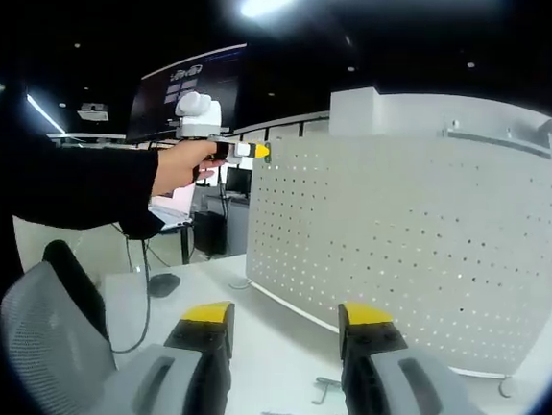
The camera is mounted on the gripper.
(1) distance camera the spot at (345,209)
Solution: 0.329 m
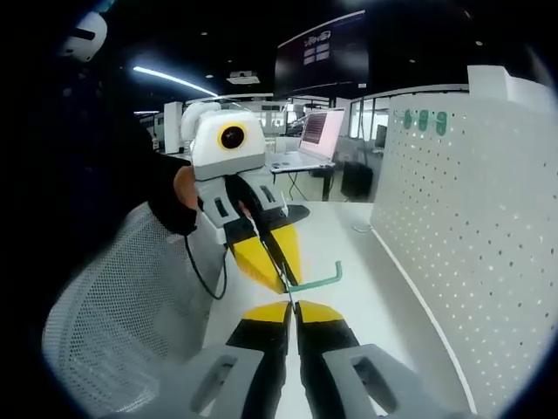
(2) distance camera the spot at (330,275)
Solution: 0.345 m
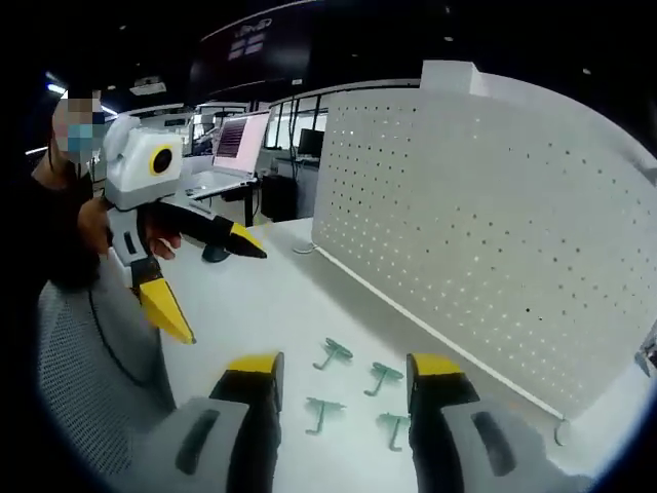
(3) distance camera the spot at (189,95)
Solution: 0.528 m
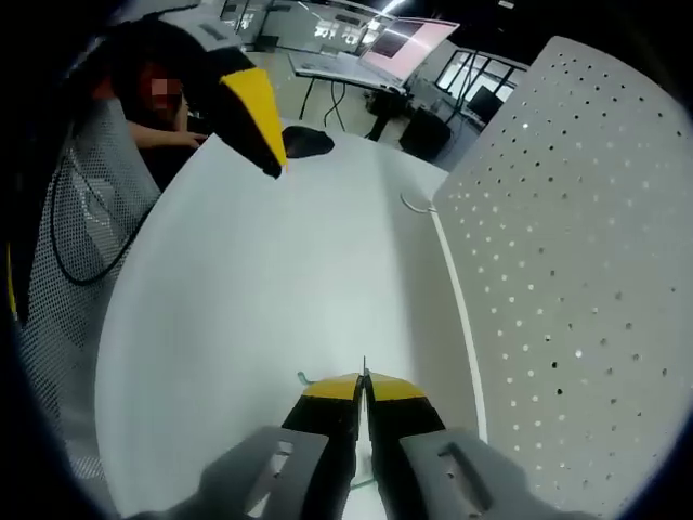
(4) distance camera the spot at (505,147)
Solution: 0.212 m
